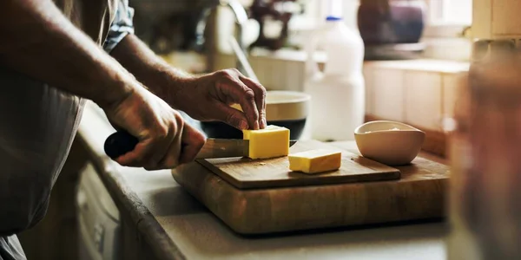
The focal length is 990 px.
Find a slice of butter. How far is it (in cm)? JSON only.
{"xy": [315, 161], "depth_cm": 133.3}
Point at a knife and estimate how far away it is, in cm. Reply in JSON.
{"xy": [207, 150], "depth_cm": 143.7}
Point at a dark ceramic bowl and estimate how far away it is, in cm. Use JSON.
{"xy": [275, 115], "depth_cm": 175.2}
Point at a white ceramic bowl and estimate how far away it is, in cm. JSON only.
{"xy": [389, 142], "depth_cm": 144.1}
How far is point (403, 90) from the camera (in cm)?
196.5
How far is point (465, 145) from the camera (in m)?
1.005
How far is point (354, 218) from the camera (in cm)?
131.4
